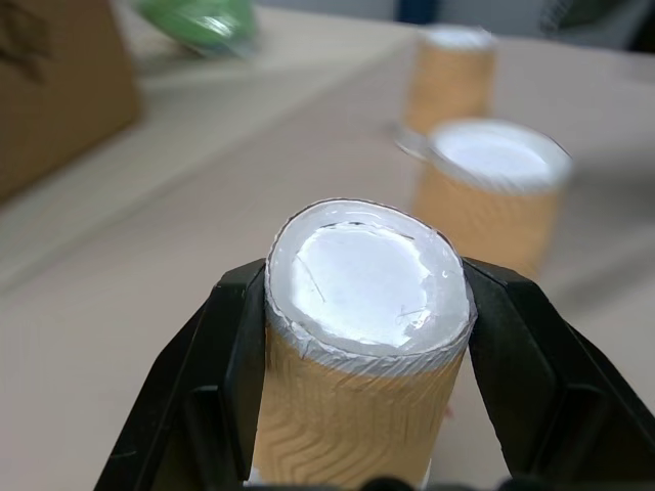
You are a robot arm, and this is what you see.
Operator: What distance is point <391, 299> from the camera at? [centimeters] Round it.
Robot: Estimated at 9 cm.
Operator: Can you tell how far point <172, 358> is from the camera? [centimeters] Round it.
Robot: Roughly 7 cm.
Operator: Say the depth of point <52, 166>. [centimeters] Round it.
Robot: It's 29 cm away.
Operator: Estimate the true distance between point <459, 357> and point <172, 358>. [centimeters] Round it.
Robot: Somewhere around 6 cm.
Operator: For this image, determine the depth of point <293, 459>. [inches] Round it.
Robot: Close to 4 in.
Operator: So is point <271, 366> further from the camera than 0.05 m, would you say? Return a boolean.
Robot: True
